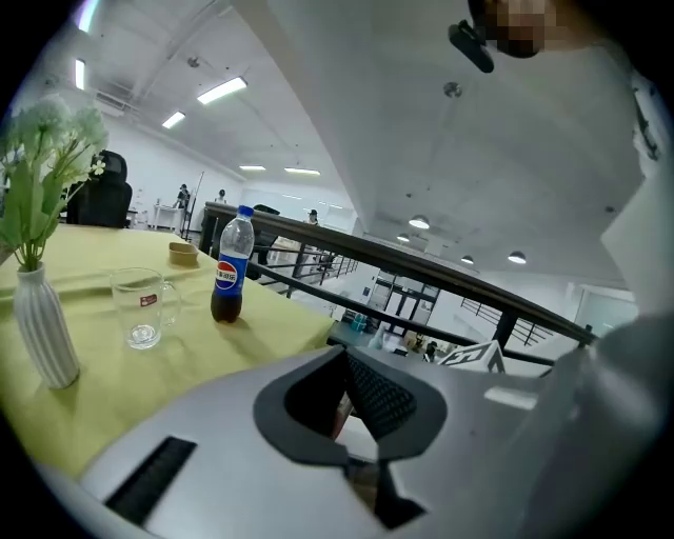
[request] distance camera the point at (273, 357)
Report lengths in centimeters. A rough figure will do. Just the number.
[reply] 24
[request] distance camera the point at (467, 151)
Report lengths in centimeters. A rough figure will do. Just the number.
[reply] 206
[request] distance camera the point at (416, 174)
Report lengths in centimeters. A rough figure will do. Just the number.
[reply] 316
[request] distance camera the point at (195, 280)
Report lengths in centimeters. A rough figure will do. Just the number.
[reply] 37
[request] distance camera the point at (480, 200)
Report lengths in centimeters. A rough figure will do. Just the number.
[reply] 301
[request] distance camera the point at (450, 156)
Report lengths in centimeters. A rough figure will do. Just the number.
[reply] 235
